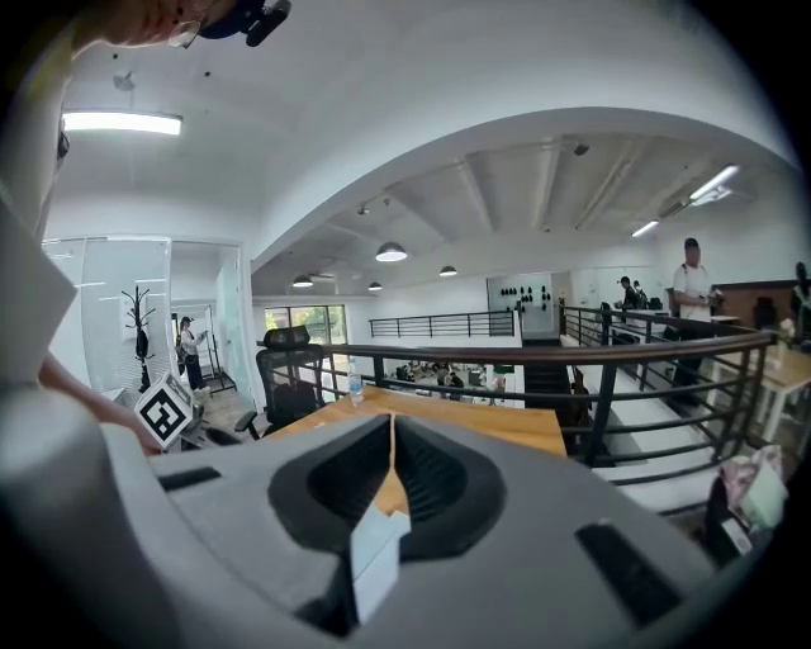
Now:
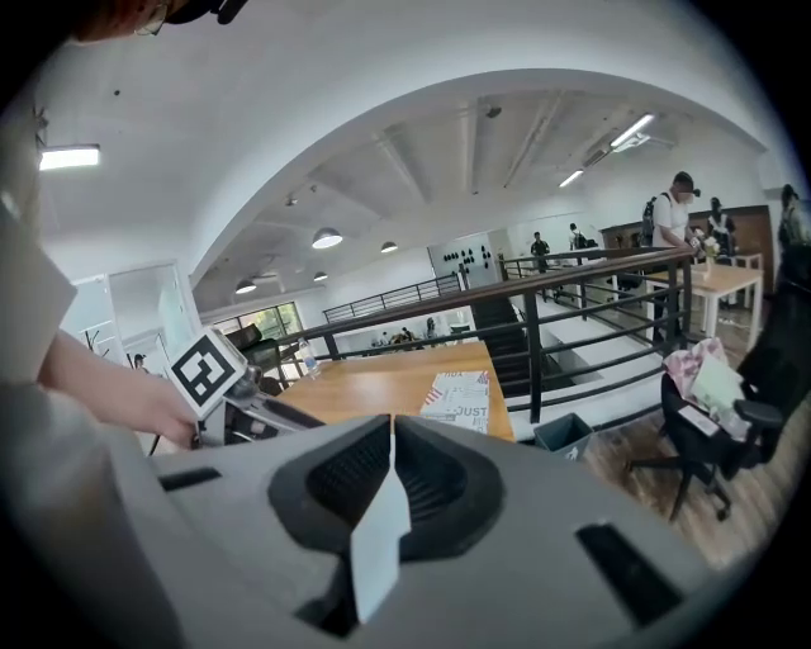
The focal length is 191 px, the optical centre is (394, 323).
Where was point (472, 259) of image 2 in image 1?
[530, 298]
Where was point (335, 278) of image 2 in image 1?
[388, 290]
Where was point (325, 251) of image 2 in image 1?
[385, 264]
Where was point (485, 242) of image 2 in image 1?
[547, 283]
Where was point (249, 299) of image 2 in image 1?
[303, 294]
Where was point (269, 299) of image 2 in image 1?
[321, 298]
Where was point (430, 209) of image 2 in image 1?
[495, 240]
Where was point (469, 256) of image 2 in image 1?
[528, 295]
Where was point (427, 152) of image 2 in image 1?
[503, 182]
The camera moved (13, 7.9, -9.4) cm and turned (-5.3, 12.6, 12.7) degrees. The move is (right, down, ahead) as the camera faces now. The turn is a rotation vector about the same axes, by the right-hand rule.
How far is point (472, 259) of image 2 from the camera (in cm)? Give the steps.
In image 1: (530, 298)
Lens distortion: too large to triangulate
Estimated depth ≈ 729.1 cm
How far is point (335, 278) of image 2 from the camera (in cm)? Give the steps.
In image 1: (388, 290)
Lens distortion: small
With the camera's turn undone = (388, 290) rotated by (5.3, -12.6, -12.7) degrees = (335, 277)
Shift in y = 277 - 278 = -1 px, too small to triangulate
Estimated depth ≈ 789.7 cm
